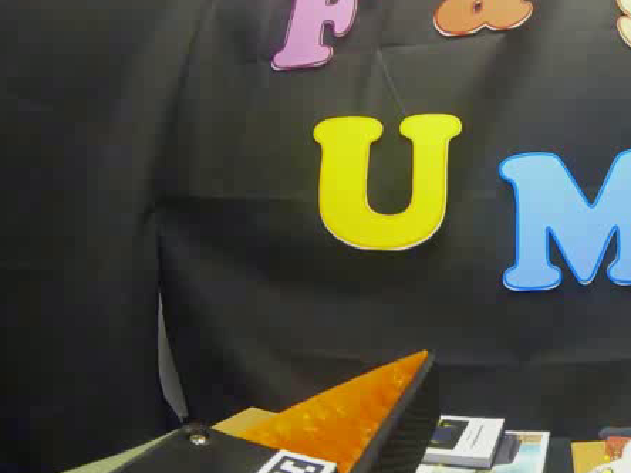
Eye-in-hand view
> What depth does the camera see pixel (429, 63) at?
976 millimetres
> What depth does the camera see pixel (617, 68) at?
760 millimetres
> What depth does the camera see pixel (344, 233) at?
1034 millimetres
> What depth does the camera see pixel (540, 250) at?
825 millimetres
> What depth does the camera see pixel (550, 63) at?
836 millimetres
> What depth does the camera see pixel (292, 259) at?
1094 millimetres
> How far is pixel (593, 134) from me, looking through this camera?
781 millimetres
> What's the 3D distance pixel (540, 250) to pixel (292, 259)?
556 millimetres
